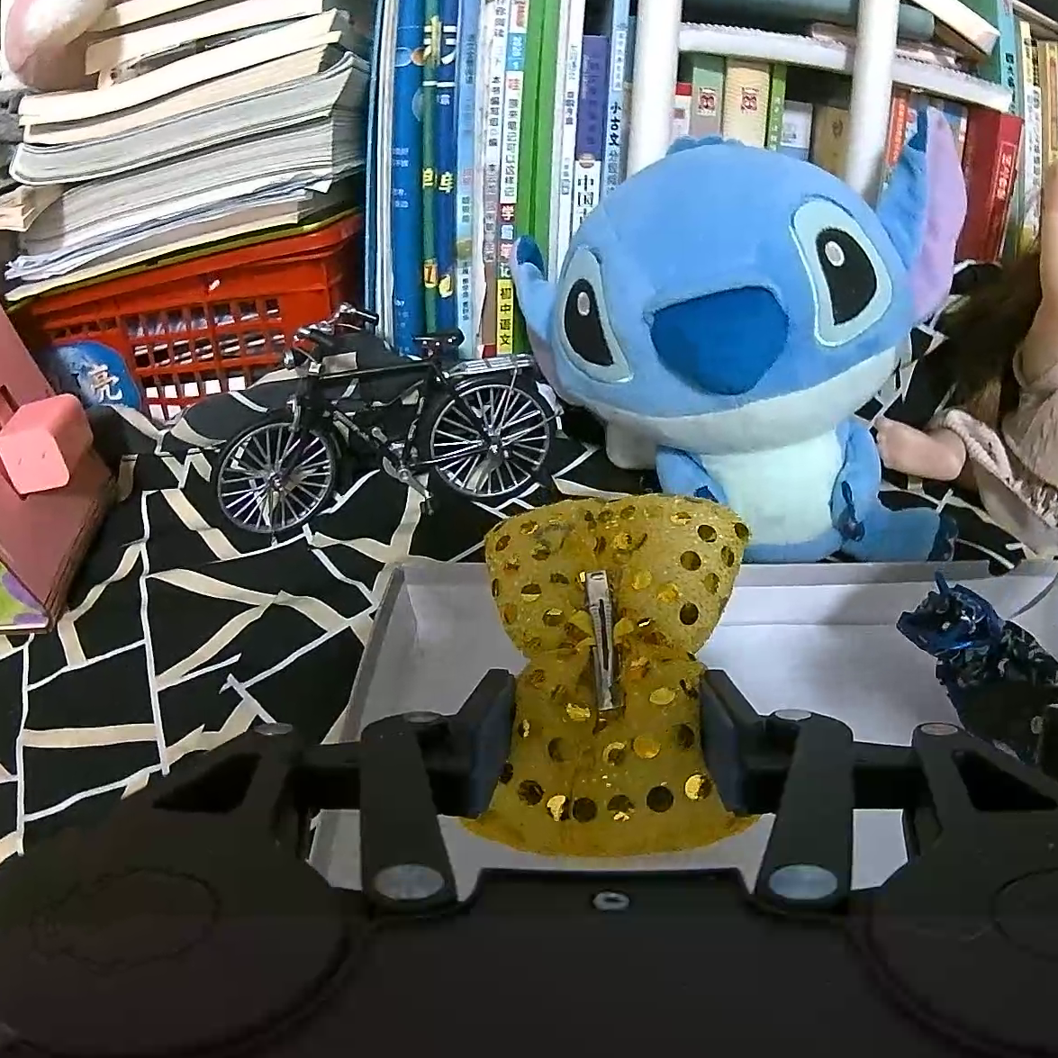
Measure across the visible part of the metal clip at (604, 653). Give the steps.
Real size: about 3.2 cm
Edge pixels: (597, 571), (609, 709)
Size in the image = sqrt((609 - 597)^2 + (709 - 571)^2) = 139 px
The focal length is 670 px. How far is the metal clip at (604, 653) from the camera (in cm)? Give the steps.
Depth = focal length * real size / size in the image = 670 * 3.2 / 139 = 15.4 cm
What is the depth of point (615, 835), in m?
0.128
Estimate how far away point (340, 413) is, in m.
0.307
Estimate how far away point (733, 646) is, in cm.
26.3
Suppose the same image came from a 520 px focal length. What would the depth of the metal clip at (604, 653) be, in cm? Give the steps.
Depth = focal length * real size / size in the image = 520 * 3.2 / 139 = 12.0 cm
